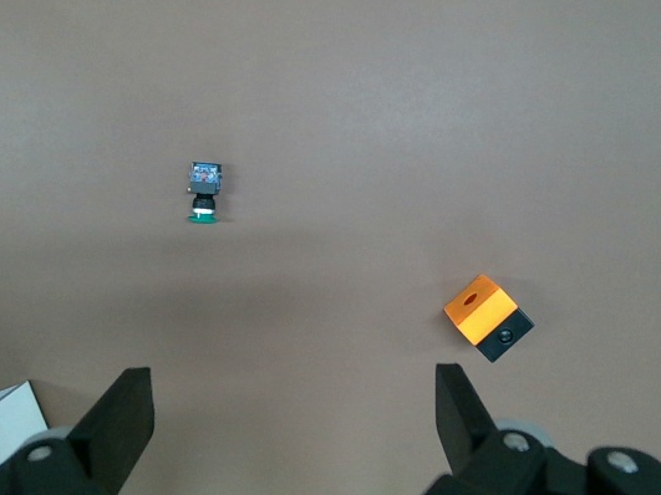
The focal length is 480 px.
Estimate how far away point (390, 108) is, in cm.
63.4
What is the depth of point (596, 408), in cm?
66.6
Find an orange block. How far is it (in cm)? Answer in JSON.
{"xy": [482, 305], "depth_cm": 58.2}
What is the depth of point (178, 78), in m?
0.634
